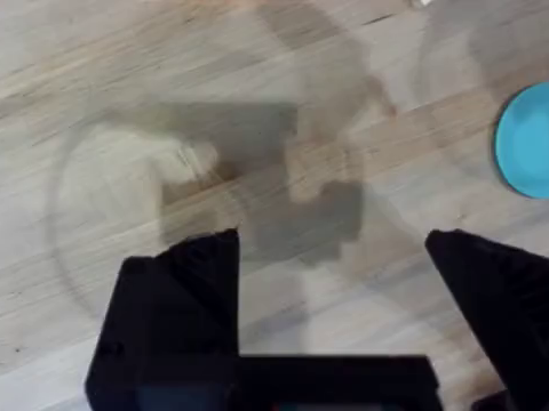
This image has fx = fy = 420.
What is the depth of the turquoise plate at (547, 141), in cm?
41.3
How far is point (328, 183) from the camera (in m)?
0.400
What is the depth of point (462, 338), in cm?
43.4
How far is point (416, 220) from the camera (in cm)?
41.4
